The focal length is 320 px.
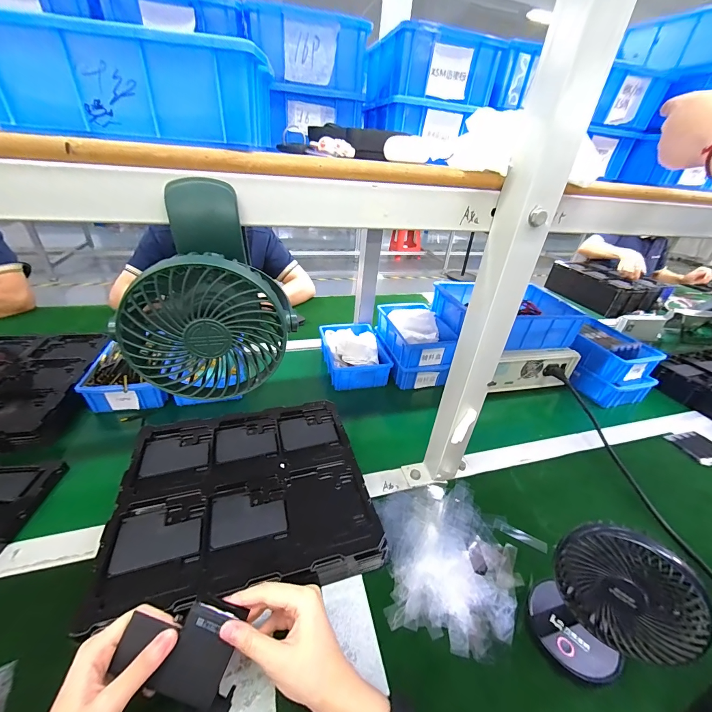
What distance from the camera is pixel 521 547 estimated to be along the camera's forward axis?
1.461 ft

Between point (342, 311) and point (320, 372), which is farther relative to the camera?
point (342, 311)

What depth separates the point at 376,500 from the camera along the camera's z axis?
0.495 meters

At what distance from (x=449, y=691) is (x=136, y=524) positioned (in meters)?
0.396

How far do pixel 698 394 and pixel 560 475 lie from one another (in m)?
0.547

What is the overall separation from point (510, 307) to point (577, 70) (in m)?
0.207

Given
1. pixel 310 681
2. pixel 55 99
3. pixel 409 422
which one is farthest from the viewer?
pixel 409 422

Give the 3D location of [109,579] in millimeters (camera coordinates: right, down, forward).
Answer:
(-263, 238, 341)

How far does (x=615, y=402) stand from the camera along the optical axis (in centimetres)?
75.1

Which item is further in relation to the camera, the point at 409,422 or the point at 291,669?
the point at 409,422

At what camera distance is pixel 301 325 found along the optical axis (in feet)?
3.075

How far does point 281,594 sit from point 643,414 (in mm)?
901

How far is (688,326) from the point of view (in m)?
1.195

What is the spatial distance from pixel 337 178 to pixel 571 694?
22.20 inches

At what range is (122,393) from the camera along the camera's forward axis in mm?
587

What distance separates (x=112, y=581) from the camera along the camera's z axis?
339 mm

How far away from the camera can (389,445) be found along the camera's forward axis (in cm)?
96.3

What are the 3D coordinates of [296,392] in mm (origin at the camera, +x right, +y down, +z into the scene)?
(-143, 88, 765)

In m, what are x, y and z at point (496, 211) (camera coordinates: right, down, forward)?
(0.150, -0.154, 0.341)

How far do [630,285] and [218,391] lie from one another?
156.2 centimetres

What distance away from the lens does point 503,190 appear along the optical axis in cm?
33.1

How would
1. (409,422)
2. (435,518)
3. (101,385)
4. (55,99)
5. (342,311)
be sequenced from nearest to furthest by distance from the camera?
(55,99), (435,518), (101,385), (409,422), (342,311)

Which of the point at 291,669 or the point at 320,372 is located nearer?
the point at 291,669
